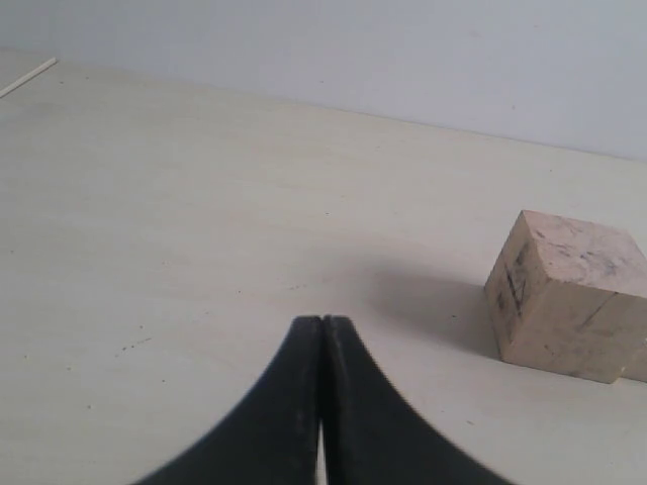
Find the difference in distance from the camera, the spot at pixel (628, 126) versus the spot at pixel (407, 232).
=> The gap is 7.3 inches.
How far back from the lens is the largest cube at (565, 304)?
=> About 12.0 inches from the camera.
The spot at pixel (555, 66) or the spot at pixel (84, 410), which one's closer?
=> The spot at pixel (84, 410) is the nearer one.
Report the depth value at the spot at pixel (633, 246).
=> Approximately 13.0 inches.
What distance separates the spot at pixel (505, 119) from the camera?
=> Its depth is about 25.8 inches.
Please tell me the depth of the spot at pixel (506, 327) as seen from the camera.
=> Estimated at 13.6 inches.
